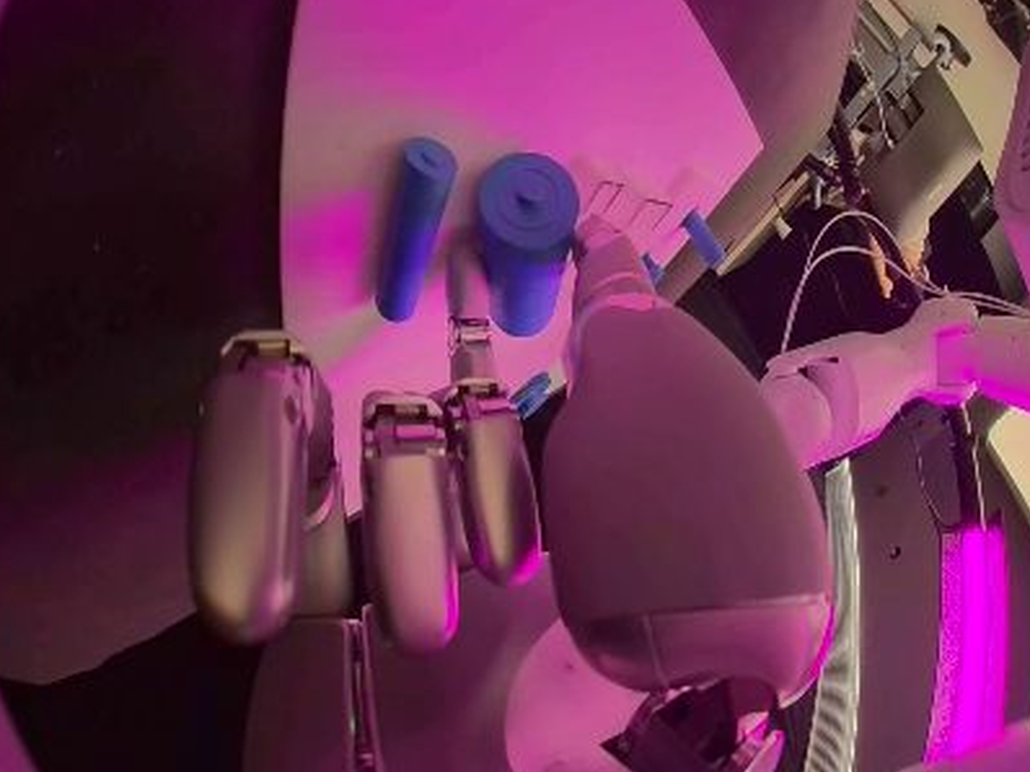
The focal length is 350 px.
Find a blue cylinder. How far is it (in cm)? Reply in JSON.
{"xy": [526, 237], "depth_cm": 10.7}
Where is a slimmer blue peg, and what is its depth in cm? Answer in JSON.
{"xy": [412, 221], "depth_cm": 8.3}
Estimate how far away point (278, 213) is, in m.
0.07
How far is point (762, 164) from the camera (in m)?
0.34
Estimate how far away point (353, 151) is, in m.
0.07
